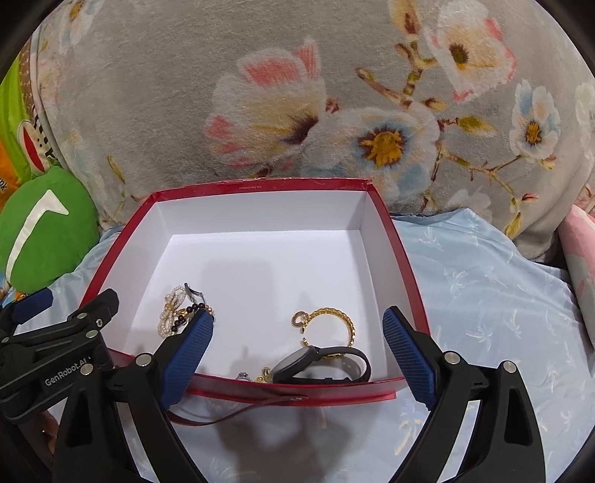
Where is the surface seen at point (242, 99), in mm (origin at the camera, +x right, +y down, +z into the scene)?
(-75, -199, 252)

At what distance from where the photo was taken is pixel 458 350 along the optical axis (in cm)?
21.4

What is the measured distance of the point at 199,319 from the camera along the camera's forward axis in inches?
3.80

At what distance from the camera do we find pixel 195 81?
0.226 m

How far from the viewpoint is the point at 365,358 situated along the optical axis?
0.192m

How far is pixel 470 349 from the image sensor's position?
8.30 inches

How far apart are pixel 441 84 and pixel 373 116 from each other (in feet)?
0.381

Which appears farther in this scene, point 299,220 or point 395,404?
point 299,220

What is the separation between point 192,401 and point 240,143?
33.5 cm

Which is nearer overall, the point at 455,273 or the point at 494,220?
the point at 455,273

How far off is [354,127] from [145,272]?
0.361 metres

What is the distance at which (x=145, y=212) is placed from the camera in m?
0.283

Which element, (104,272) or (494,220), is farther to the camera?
(494,220)

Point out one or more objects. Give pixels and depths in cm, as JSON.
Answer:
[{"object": "pale blue sheet", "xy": [483, 297], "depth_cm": 25.7}, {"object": "red box", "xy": [260, 185], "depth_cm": 29.4}, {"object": "grey floral blanket", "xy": [298, 93], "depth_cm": 24.6}, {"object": "red strap", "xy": [238, 411], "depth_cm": 17.4}]

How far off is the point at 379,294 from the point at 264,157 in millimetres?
248

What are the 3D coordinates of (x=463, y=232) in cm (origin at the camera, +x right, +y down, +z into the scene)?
(29.0, -3.0, 33.3)

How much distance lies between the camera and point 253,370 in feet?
0.688

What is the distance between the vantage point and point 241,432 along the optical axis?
0.523 ft
